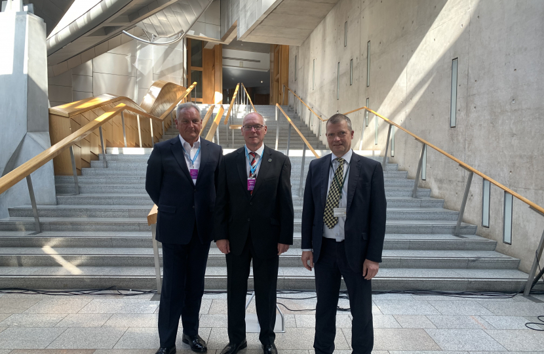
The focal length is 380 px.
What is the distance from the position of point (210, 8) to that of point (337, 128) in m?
15.4

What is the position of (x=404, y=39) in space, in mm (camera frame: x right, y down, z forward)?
(2174, -2260, 6273)

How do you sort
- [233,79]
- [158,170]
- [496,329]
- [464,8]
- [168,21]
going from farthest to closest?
[233,79]
[168,21]
[464,8]
[496,329]
[158,170]

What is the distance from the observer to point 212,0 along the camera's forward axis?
11.8 meters

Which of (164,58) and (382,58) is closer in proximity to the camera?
(382,58)

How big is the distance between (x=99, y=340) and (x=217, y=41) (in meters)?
15.7

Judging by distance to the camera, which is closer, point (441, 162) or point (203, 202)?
point (203, 202)

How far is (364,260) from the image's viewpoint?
2078mm

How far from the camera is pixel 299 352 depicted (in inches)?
98.2

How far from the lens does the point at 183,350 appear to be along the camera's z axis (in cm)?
249

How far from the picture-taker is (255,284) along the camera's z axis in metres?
2.40

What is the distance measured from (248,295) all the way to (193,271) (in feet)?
3.54

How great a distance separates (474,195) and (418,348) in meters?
2.79

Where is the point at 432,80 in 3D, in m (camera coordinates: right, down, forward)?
(2.33, -1.39, 5.56)

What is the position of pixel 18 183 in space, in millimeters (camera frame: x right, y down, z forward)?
(-3267, 89, 4926)

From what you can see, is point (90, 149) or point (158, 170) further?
point (90, 149)

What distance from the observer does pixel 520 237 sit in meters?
4.04

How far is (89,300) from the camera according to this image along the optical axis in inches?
129

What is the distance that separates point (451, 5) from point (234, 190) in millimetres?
4477

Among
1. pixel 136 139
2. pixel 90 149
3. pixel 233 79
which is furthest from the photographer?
pixel 233 79

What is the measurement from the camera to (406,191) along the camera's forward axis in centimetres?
568

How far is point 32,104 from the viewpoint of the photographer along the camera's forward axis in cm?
504

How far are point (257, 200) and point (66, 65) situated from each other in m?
9.84
